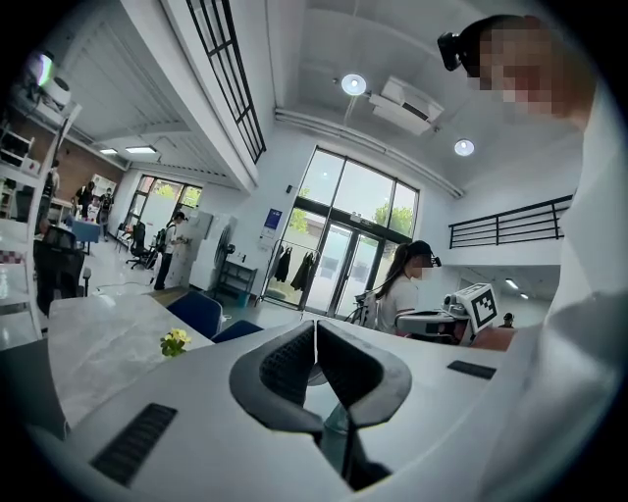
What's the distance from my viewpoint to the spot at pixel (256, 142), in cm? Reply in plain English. From where the picture was taken, the spot at pixel (256, 142) is about 325.5 cm away.
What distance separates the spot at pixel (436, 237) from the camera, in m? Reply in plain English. In camera coordinates, the spot at pixel (436, 237) has a depth of 4.155 m.
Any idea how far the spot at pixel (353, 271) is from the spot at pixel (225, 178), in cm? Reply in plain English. The straight-line distance between the spot at pixel (353, 271) and the spot at pixel (225, 178) is 445.4 cm.
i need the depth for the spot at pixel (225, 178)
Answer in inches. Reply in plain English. The range from the camera to the spot at pixel (225, 178) is 138.7 in.
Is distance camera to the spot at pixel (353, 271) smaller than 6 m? Yes
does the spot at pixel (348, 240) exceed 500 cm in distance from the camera No
